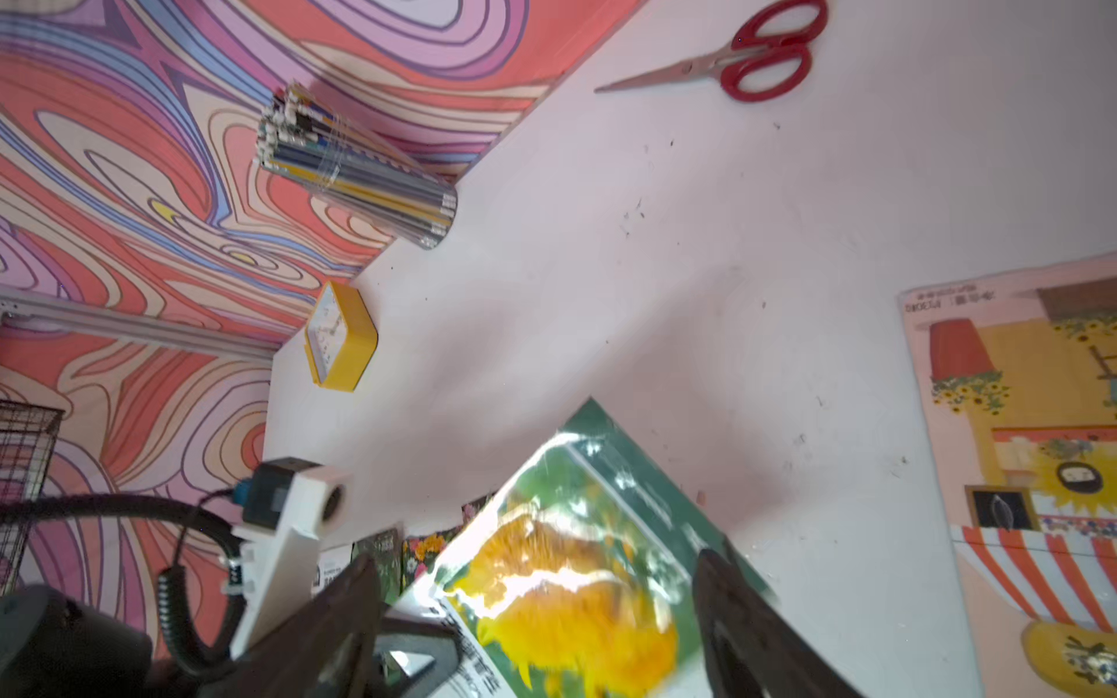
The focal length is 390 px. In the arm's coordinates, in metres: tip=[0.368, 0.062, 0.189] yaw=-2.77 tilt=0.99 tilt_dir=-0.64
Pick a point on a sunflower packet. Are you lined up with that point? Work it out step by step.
Sunflower packet: pixel (560, 583)
Going straight down, the gripper lands at: (734, 525)
Error right in the picture: about -0.052 m
Error up in the picture: about -0.021 m
Picture right, in the arm's axes = (cos(yaw), sin(yaw)) = (cos(-2.77), sin(-2.77)) = (-0.932, -0.363)
Picture up, in the arm's axes = (-sin(yaw), cos(yaw)) = (0.363, -0.932)
Move = error right * picture right + error up * picture up = -0.052 * (-0.932, -0.363) + (-0.021) * (0.363, -0.932) = (0.041, 0.038) m
New position = tip + move = (0.368, 0.062) + (0.041, 0.038) = (0.409, 0.100) m
Length of the move = sqrt(0.041^2 + 0.038^2) = 0.056 m
Lined up (within 0.02 m)? 0.056 >= 0.02, so no
